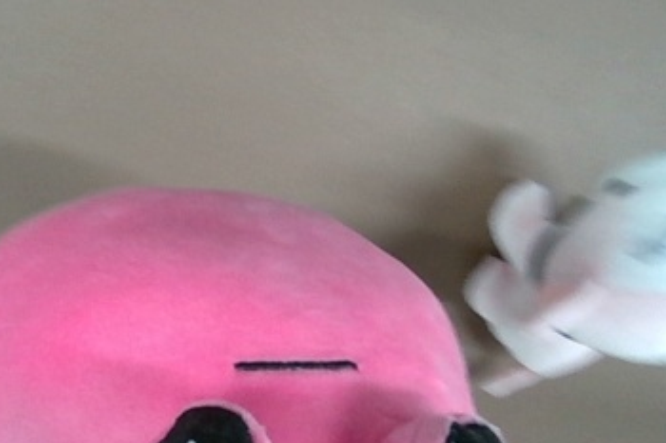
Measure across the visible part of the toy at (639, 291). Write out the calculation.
True span ≈ 10.4 cm
Edges: (613, 171), (656, 364)
Span in the image = sqrt((656 - 613)^2 + (364 - 171)^2) = 198 px
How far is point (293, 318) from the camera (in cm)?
19.6
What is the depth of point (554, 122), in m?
0.491
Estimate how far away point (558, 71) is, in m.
0.483
